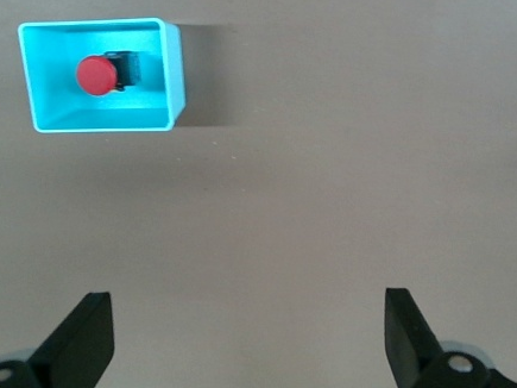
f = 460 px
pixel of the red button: <96, 75>
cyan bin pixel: <171, 74>
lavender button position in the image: no lavender button visible
